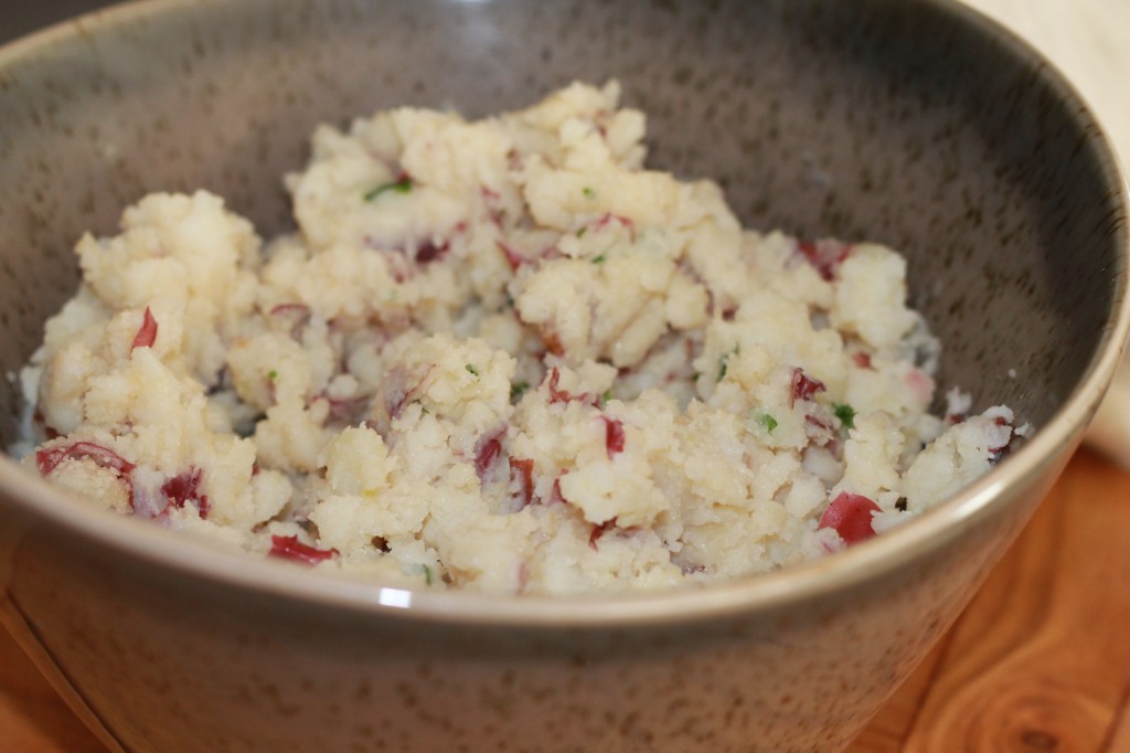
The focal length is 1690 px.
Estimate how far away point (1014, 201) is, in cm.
22.1
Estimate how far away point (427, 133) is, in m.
0.243
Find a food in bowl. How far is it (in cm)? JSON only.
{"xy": [503, 368], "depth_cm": 21.2}
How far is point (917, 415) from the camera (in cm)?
22.5
